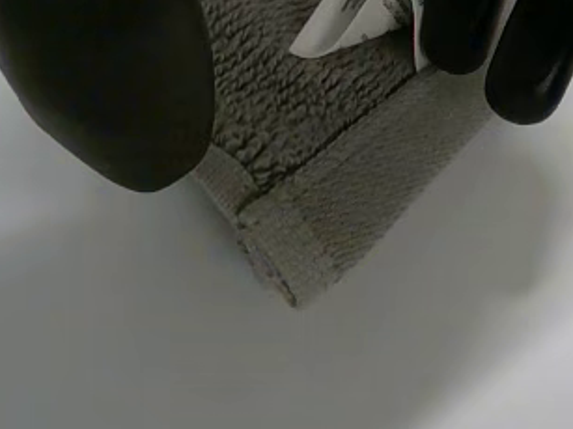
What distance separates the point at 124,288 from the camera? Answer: Estimated at 11.8 centimetres.
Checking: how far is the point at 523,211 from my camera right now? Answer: The camera is 16.4 centimetres from the point at 523,211.
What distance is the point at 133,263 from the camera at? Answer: 12.1 centimetres or so.
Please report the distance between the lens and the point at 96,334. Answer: Looks like 11.4 centimetres.
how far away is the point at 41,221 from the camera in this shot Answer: Roughly 11.8 centimetres from the viewpoint.
